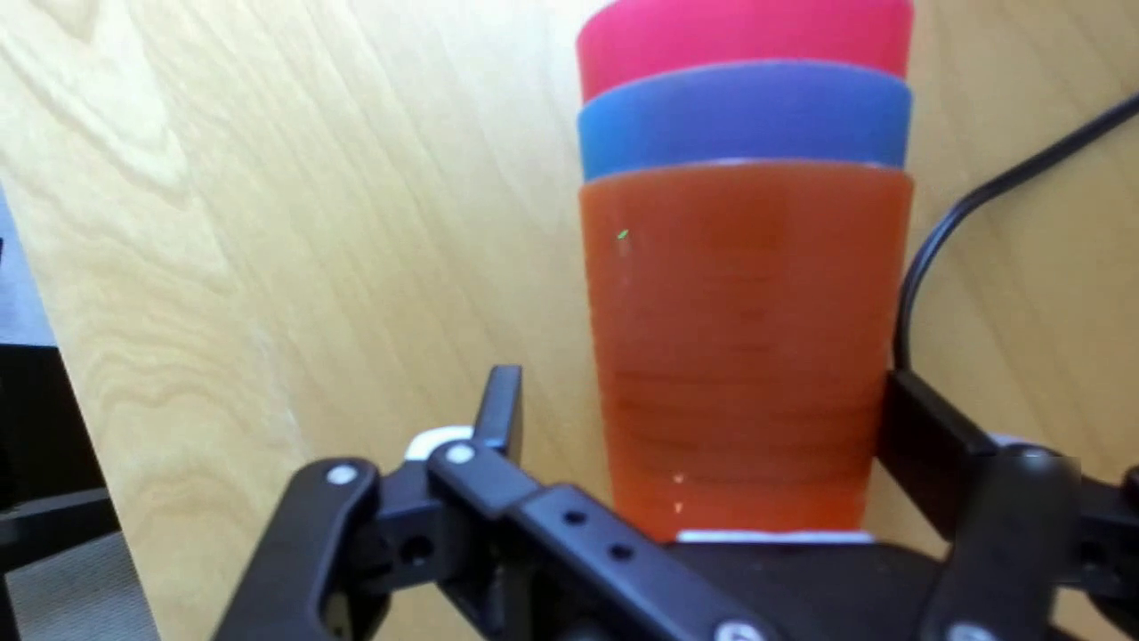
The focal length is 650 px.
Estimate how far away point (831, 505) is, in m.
0.139
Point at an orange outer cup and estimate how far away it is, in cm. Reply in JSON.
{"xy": [745, 252], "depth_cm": 12.5}
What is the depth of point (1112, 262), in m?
0.180
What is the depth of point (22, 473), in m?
0.370
